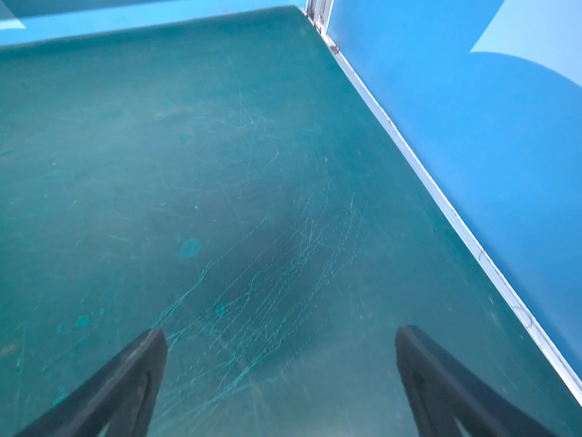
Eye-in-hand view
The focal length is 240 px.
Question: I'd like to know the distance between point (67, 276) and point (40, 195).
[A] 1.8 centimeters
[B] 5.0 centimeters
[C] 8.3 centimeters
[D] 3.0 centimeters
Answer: C

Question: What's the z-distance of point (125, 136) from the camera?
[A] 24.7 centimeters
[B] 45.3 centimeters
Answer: A

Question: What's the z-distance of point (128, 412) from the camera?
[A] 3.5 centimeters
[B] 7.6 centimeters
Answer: B

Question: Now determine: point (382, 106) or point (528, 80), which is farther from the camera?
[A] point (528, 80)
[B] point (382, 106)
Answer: B

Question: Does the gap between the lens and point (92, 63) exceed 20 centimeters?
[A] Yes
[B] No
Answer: A

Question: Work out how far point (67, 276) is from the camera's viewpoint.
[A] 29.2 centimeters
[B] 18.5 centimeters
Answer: B

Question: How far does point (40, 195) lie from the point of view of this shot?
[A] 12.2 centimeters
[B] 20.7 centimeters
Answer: B

